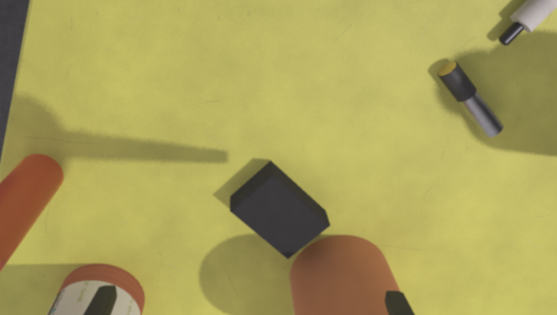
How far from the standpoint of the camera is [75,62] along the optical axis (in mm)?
219

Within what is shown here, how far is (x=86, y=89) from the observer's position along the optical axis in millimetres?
225

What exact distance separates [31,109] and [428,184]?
0.214 meters

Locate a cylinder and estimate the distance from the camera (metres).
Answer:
(342, 292), 0.234 metres

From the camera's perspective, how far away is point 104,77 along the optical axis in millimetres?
223

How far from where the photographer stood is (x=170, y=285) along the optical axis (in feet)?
0.925

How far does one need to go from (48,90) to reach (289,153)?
126 millimetres

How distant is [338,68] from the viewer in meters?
0.231

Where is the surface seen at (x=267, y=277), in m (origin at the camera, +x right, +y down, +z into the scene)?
(-0.007, 0.072, 0.285)

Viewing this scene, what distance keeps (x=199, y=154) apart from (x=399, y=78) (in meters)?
0.109

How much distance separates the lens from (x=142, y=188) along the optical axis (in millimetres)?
252

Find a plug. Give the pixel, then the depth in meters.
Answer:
[538, 6], 0.215 meters

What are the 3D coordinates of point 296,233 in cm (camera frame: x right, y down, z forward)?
(0.9, 4.0, 25.2)

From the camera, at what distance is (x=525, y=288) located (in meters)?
0.303

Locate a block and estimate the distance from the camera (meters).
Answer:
(279, 210), 0.245 meters

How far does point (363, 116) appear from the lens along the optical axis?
0.799ft

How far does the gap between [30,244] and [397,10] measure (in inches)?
9.26

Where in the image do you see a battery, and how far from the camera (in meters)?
(470, 99), 0.233 meters
